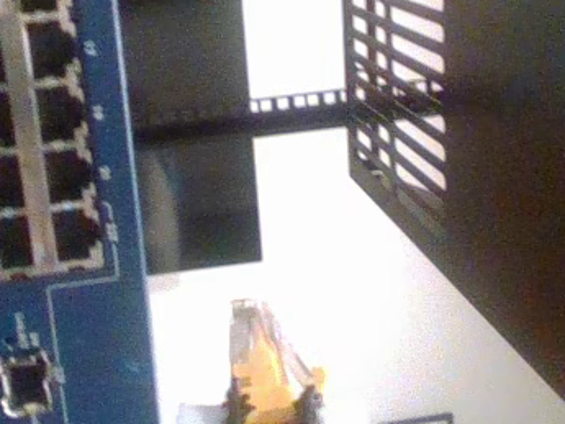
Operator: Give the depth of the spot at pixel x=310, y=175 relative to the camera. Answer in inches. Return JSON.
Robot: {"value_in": 150.2}
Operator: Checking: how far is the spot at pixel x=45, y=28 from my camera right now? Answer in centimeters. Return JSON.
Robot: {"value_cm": 21.0}
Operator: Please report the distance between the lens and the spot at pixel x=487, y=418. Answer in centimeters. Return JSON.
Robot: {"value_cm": 453.7}
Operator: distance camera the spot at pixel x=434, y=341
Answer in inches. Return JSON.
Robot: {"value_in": 168.0}
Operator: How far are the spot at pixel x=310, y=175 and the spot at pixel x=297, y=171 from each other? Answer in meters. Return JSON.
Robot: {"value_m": 0.055}
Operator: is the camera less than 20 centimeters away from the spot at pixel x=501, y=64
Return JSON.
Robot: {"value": false}
